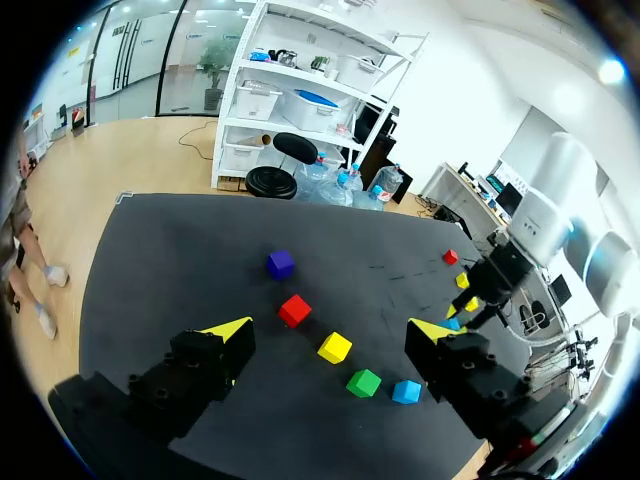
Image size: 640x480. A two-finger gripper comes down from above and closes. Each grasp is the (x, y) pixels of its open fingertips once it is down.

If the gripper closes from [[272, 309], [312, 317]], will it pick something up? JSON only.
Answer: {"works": true}

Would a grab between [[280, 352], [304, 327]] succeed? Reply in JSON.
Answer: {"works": false, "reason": "finger_hits_object"}

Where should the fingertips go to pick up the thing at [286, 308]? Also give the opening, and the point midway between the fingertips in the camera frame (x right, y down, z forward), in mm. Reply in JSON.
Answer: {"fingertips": [[279, 301], [307, 327]], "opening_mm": 53, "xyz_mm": [-51, 98, 280]}

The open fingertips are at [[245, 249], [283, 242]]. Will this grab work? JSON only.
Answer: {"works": false, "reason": "misses"}

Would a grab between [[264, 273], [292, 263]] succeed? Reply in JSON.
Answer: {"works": true}

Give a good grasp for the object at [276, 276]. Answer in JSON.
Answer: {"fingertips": [[259, 274], [292, 257]]}

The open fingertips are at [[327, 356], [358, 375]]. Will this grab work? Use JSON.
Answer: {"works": false, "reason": "finger_hits_object"}

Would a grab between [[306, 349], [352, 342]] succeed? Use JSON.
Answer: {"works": true}

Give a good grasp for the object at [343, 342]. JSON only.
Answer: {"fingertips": [[315, 339], [346, 359]]}

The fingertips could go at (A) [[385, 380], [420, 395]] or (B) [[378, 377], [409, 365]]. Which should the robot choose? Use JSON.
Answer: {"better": "A", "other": "misses"}

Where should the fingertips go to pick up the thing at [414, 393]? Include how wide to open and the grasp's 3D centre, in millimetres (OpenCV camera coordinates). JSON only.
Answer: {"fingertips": [[397, 410], [408, 378]], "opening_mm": 58, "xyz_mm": [112, 230, 248]}

